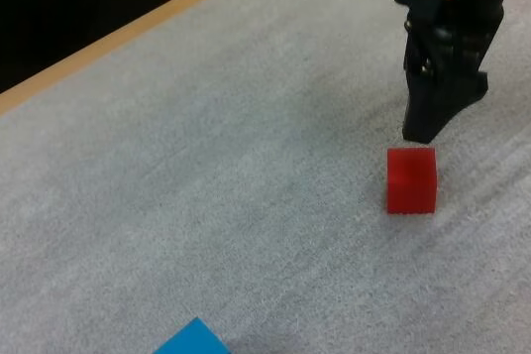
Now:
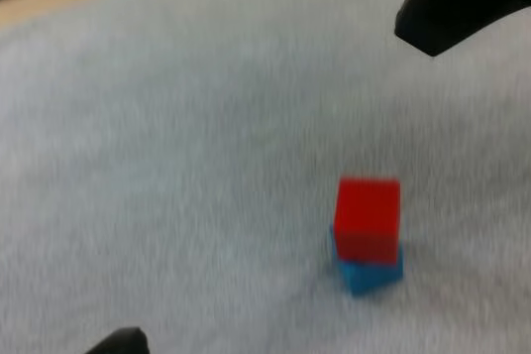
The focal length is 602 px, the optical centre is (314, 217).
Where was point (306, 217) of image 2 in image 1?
[131, 350]
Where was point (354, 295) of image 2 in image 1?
out of view
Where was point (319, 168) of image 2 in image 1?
[131, 294]
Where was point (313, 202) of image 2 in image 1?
[134, 332]
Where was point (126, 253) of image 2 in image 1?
out of view
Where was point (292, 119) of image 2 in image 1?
[91, 253]
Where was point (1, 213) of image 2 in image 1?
out of view
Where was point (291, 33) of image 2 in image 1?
[68, 167]
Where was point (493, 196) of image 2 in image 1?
[304, 266]
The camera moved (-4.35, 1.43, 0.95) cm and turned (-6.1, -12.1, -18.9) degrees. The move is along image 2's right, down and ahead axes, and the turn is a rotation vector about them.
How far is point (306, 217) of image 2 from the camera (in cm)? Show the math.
Match in image 1: (131, 350)
Lens distortion: small
Without the rotation = (131, 350) rotated by (6.1, 12.1, 18.9) degrees = (242, 238)
Parallax in x = 242 - 306 = -64 px
Pixels from centre = 242 - 314 = -72 px
Depth = (focal length * move right - pixels from centre * move ahead) / parallax = (602 * (-4.35) - (-72) * 0.95) / (-64) = (-2618.7 - (-68.4)) / (-64) = -2550.3 / (-64) = 39.8 cm
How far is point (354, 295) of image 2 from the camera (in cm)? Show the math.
Match in image 1: out of view, so can't triangulate
Depth ≈ 37.2 cm
